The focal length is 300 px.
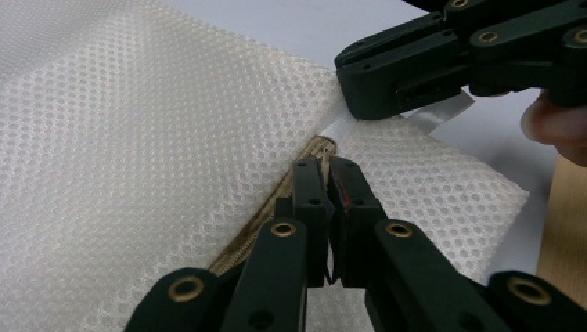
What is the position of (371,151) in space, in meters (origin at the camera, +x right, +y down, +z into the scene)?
(0.031, -0.006, 0.118)

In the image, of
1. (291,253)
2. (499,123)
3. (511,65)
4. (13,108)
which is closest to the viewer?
(291,253)

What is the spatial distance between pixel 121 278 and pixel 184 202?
3.2 cm

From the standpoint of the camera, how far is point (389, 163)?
11.4cm

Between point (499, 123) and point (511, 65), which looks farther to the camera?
point (499, 123)

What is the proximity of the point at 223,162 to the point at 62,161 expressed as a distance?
0.072 metres

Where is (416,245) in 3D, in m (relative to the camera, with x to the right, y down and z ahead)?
(0.025, 0.016, 0.061)

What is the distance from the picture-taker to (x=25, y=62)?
177mm

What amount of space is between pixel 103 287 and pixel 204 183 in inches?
1.86

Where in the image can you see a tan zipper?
[259,223]

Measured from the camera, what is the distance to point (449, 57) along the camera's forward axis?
105 millimetres

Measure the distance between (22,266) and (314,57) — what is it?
205 mm

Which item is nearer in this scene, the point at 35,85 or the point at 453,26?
the point at 453,26

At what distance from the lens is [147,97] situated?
173mm

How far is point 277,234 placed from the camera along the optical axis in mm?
65

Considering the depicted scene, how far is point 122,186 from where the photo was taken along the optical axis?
123 millimetres

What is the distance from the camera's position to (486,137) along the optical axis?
0.207m

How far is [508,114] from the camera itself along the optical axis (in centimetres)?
22.9
